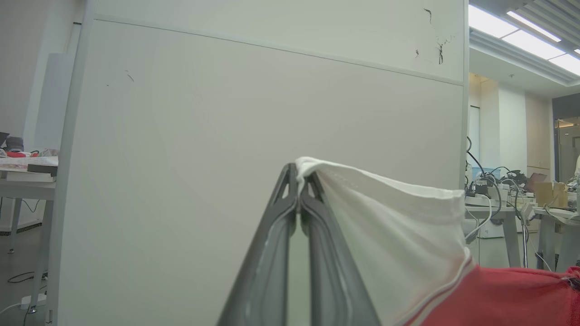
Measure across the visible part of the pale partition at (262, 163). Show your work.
Actual span ≈ 124.9 cm
Endpoints: (70, 163), (461, 163)
Span in pixels = 461 − 70 = 391 px
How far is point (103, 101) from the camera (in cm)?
57.4
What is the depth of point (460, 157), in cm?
82.4
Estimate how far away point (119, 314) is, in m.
0.55
